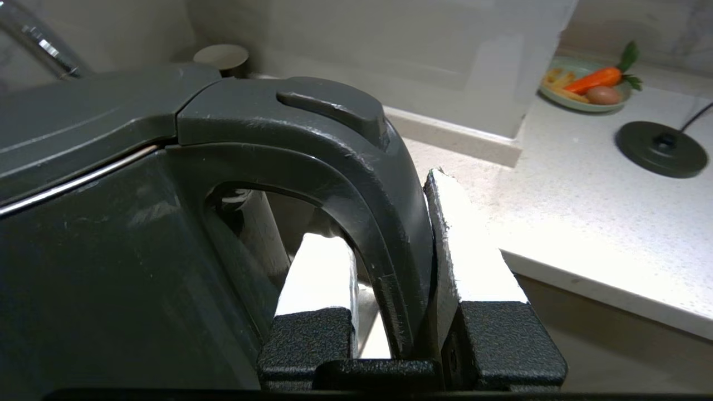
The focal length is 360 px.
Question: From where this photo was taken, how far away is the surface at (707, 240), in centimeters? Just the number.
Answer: 51

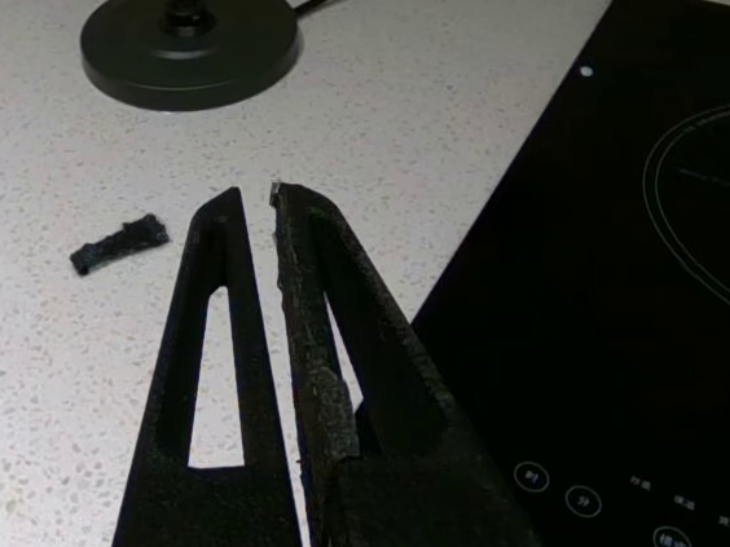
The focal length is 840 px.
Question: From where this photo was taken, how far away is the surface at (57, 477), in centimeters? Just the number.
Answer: 32

